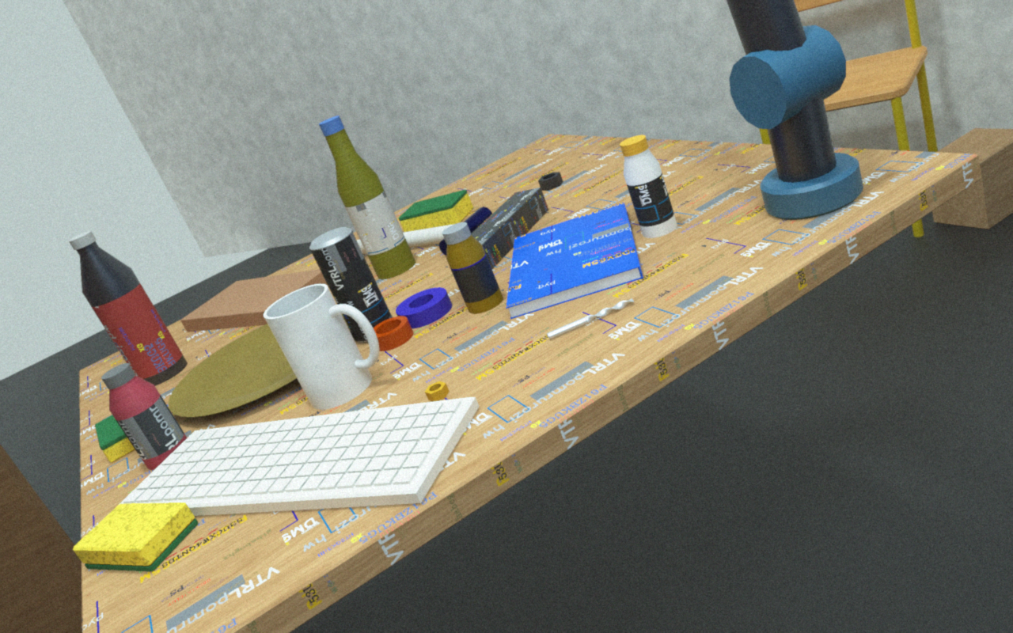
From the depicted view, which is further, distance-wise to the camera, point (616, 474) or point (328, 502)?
point (616, 474)

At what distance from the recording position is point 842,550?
1.537m

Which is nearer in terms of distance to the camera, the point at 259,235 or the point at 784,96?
the point at 784,96

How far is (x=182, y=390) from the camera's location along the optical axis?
104.0cm

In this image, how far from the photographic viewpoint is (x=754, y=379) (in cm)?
212.3

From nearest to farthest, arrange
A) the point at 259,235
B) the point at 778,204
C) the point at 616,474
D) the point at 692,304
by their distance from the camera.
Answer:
the point at 692,304, the point at 778,204, the point at 616,474, the point at 259,235

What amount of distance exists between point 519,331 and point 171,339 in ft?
1.818

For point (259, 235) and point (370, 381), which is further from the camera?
point (259, 235)

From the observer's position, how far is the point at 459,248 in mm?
924

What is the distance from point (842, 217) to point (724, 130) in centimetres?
265.0

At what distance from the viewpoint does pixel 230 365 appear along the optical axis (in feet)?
3.560

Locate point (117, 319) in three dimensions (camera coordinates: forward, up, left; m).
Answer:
(1.095, -0.004, 0.514)

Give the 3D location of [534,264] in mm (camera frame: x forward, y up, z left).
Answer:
(986, 62, -33)

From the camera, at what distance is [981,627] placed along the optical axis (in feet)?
4.277

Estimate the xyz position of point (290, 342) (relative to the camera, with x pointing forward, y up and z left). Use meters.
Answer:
(0.840, -0.026, 0.220)

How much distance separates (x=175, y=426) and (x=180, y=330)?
0.477 m

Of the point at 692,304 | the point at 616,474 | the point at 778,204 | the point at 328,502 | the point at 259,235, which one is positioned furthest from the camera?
the point at 259,235

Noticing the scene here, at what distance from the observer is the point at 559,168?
1378 mm

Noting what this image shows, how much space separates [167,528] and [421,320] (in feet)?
1.203

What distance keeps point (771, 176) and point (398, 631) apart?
130.4 cm

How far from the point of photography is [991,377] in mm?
1808

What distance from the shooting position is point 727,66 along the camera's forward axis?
3201mm

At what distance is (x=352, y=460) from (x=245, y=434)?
184 millimetres
